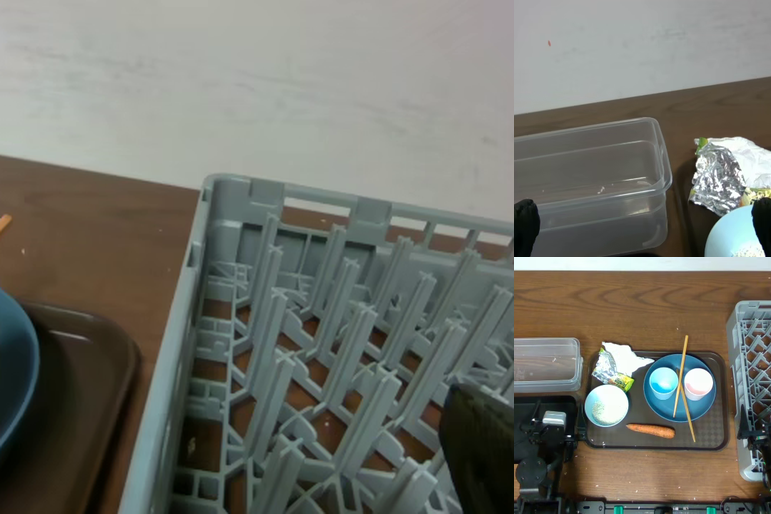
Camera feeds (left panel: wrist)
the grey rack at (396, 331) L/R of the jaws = right
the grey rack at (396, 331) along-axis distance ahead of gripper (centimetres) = 21.5
